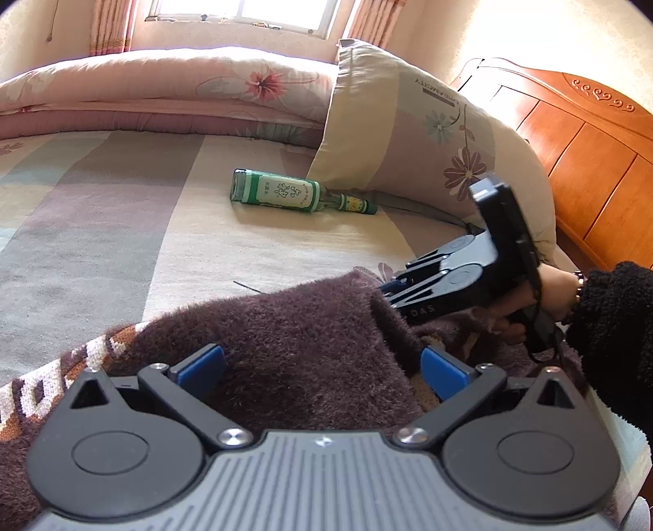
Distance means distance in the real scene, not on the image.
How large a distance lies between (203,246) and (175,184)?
0.183 metres

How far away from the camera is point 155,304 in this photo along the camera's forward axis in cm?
27.4

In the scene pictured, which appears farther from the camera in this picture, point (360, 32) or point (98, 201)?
point (360, 32)

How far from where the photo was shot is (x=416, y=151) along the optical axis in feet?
1.781

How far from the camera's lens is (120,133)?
0.579 m

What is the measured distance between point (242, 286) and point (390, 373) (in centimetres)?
20.9

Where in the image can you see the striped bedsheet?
(102,229)

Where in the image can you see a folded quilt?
[163, 90]

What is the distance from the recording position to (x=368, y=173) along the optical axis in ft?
1.801

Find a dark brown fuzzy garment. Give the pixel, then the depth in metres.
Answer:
(294,339), 0.185 metres

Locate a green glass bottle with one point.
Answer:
[282,196]

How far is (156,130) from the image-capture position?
24.54 inches

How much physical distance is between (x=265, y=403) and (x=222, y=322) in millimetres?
60

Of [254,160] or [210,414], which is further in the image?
[254,160]

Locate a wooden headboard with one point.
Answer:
(592, 155)

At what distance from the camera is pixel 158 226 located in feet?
1.198

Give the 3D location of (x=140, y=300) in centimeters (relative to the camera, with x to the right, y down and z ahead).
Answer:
(-19.2, 3.0, 27.1)

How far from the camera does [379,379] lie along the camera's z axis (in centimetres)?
17.2

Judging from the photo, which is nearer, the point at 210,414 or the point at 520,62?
the point at 210,414

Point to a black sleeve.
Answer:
[612,327]

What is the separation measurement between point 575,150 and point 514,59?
847 mm

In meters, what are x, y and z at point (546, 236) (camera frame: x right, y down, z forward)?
(0.611, -0.099, 0.686)

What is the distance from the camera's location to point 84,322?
22.7 cm
